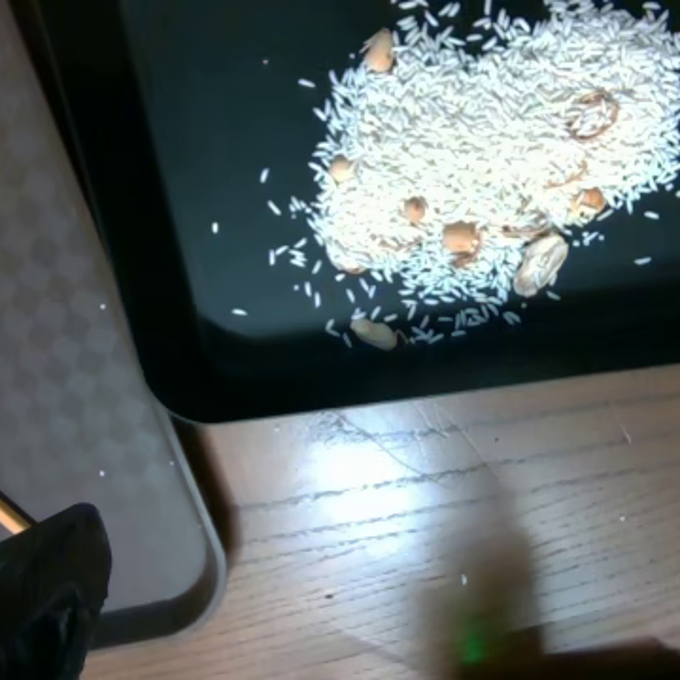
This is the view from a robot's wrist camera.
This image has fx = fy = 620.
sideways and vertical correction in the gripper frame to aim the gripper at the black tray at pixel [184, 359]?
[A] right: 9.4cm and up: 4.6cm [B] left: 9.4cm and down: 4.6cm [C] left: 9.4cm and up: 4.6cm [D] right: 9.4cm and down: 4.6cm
[B] left: 9.4cm and down: 4.6cm
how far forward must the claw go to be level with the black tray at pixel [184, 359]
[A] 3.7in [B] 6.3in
[B] 6.3in
